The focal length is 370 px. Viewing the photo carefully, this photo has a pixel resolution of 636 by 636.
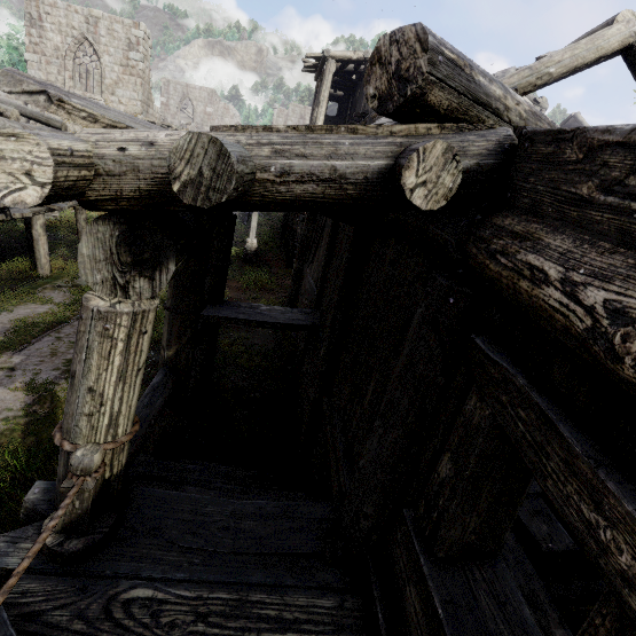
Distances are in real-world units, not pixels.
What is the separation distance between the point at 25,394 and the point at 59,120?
12.0m

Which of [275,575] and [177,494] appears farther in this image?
[177,494]

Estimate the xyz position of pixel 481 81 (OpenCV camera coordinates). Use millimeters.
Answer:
(988, -1428, 2140)

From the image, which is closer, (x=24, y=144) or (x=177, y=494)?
(x=24, y=144)

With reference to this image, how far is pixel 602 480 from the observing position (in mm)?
1129

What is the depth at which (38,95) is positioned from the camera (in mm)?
2538

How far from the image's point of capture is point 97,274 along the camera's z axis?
222 centimetres

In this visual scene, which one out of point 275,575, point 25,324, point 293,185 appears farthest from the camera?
point 25,324

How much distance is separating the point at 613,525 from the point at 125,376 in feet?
8.02

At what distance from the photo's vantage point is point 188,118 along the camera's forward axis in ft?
175

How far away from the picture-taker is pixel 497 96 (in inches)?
90.1

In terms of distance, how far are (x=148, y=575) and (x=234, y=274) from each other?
15.6 m

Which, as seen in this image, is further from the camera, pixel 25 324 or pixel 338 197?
pixel 25 324

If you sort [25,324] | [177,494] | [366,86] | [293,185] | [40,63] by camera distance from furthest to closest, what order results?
[40,63] → [25,324] → [177,494] → [366,86] → [293,185]

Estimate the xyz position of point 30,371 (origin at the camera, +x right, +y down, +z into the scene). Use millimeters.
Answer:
(-5918, 1085, 7637)

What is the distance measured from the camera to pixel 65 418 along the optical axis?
2.44m

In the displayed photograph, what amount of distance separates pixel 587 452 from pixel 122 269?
2421mm

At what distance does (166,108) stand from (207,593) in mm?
51097

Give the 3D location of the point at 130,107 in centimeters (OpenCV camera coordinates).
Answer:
(-1145, -1290, 2181)

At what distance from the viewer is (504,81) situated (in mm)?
6161

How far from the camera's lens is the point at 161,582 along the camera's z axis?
2526mm

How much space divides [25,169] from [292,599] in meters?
2.93

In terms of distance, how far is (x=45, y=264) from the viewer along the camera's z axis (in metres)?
13.3
